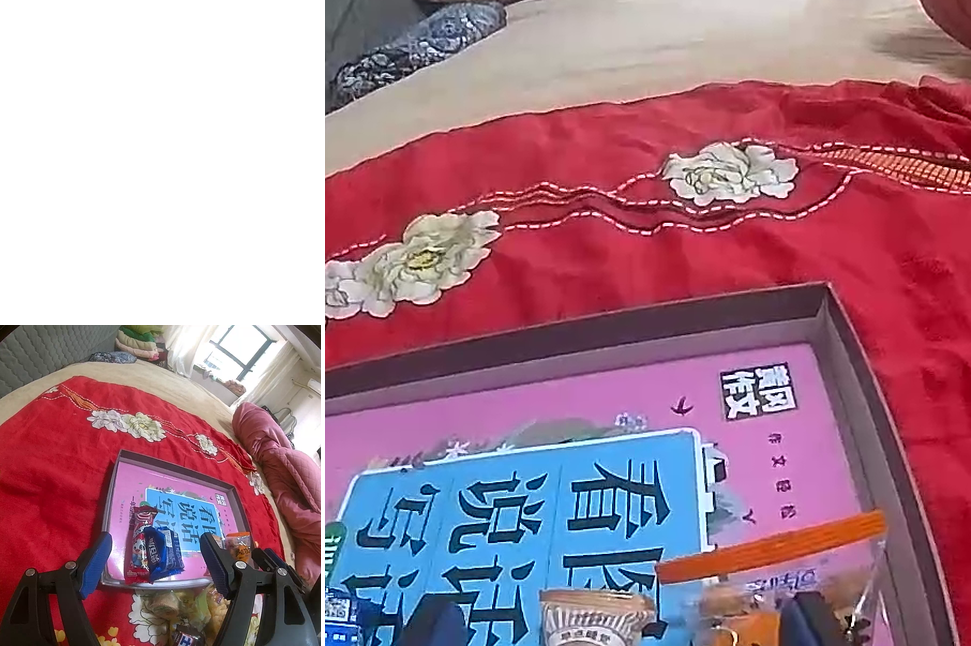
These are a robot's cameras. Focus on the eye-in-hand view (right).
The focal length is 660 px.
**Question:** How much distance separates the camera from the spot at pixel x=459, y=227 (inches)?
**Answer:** About 18.5 inches from the camera.

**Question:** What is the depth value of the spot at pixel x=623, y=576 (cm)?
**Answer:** It's roughly 21.7 centimetres from the lens.

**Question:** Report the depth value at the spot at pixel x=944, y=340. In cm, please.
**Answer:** Its depth is about 28.1 centimetres.

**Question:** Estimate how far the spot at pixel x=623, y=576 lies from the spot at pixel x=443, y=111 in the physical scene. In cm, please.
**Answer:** The distance is about 72.3 centimetres.

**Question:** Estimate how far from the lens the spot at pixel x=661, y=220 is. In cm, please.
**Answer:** 41.4 centimetres or so.

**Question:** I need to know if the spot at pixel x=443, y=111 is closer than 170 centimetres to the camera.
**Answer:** Yes

